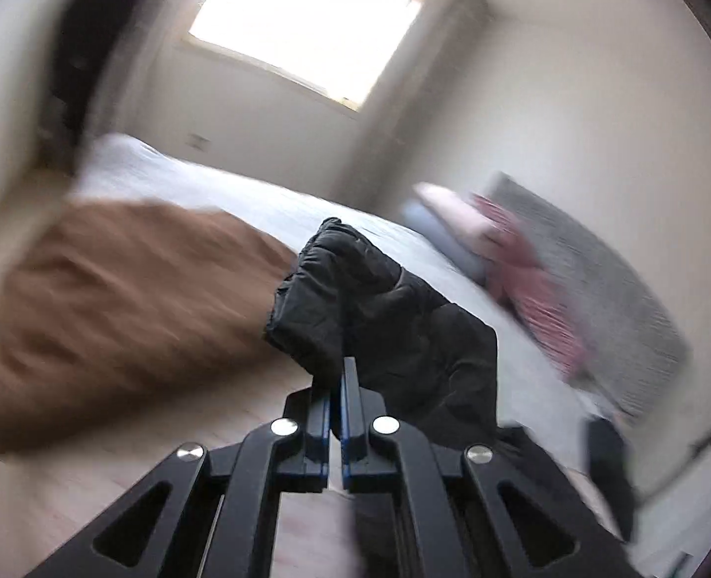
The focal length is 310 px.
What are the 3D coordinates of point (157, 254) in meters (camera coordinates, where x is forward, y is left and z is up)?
(0.361, 0.279, 0.049)

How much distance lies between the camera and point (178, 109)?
4.465ft

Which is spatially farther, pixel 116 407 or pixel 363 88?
pixel 363 88

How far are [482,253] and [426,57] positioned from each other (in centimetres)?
183.3

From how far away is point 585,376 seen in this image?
128.2 centimetres

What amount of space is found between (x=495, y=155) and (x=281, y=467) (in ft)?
8.036

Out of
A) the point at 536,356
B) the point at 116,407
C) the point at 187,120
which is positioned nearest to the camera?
the point at 116,407

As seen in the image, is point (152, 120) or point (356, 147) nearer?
point (152, 120)

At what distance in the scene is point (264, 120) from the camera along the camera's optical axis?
1.754 meters

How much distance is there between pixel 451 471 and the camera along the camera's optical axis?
66mm

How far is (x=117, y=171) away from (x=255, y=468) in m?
0.785

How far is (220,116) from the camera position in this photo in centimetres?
156.1

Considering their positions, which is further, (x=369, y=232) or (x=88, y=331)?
(x=369, y=232)

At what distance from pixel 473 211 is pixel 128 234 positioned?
1.531m

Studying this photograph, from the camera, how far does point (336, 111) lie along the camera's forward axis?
198.7cm

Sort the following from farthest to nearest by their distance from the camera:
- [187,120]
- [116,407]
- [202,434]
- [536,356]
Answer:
[187,120], [536,356], [202,434], [116,407]

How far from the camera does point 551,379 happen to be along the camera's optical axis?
3.274 ft

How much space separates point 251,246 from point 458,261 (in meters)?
1.250

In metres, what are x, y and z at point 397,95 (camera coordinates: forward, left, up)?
(2.147, -0.379, 1.617)

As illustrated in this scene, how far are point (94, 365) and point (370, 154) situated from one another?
248.1 cm

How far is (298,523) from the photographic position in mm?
229

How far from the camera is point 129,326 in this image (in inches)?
9.86

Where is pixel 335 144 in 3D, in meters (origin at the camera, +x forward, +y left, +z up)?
(2.165, 0.142, 1.122)
